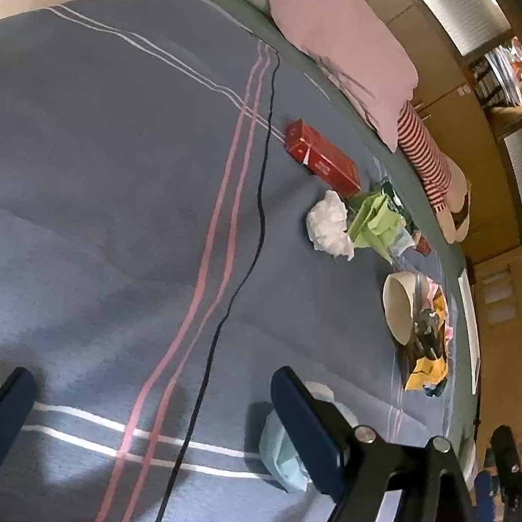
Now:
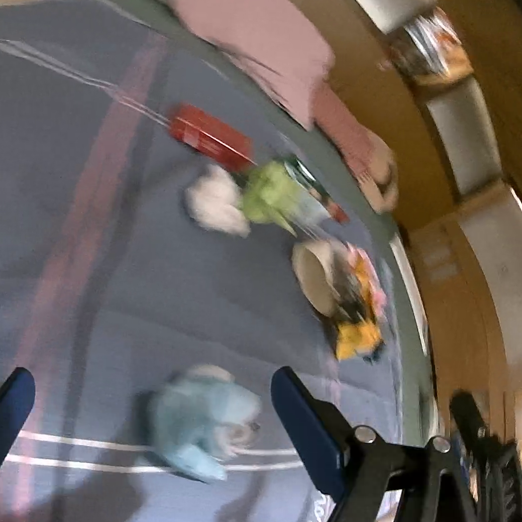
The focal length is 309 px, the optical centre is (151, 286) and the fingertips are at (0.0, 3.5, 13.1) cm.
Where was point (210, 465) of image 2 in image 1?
[299, 476]
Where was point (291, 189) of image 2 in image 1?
[394, 221]
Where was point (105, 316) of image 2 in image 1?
[236, 328]
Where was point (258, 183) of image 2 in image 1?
[366, 212]
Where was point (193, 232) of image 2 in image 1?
[309, 254]
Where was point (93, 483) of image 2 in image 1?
[198, 485]
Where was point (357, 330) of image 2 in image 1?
[430, 365]
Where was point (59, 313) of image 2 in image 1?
[198, 321]
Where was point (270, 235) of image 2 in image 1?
[366, 262]
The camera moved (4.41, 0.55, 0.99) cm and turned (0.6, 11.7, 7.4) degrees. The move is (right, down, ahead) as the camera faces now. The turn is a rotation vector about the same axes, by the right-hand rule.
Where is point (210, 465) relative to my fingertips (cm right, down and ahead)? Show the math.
In image 1: (299, 476)
Lens distortion: too large to triangulate
Depth: about 16.9 cm
Right of the camera: about 3.7 cm
Down from the camera: about 11.3 cm
From the fingertips = (right, down, depth) - fingertips = (3.7, 11.3, 16.9) - (0.0, 3.5, 13.1) = (3.7, 7.8, 3.8) cm
Between the fingers? no
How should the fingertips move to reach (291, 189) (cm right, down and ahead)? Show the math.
In image 1: (394, 221)
Lens distortion: too large to triangulate
Depth: about 28.3 cm
Right of the camera: about 14.4 cm
Down from the camera: about -10.0 cm
From the fingertips = (right, down, depth) - fingertips = (14.4, -10.0, 28.3) - (0.0, 3.5, 13.1) = (14.4, -13.5, 15.2) cm
Between the fingers? no
